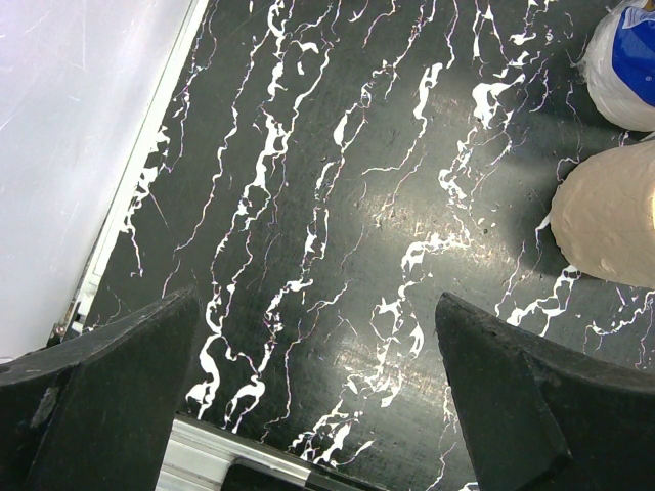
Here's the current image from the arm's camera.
What distance lies between the plastic-wrapped roll seen at 601,214 and the tips of the gripper in cm?

25.1cm.

